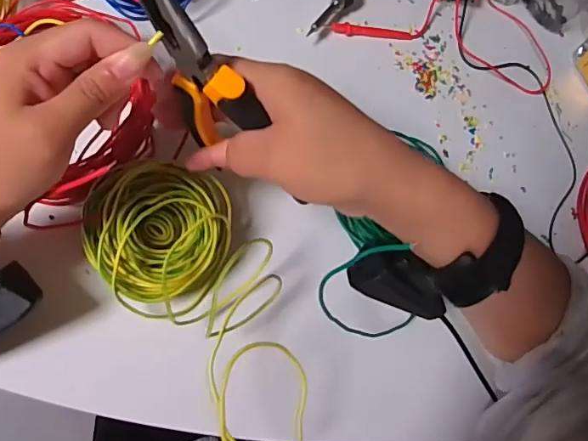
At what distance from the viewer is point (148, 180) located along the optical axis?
1.006 ft

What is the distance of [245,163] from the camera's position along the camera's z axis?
237 mm

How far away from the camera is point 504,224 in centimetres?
26.7

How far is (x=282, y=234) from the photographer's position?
0.365 m

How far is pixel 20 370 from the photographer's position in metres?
0.276

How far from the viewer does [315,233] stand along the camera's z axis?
0.372 meters

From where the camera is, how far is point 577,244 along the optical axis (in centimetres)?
46.8

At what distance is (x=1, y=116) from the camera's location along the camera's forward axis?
193mm

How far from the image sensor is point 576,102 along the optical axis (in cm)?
54.6

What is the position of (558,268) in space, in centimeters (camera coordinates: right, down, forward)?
(16.3, 3.6, 28.8)
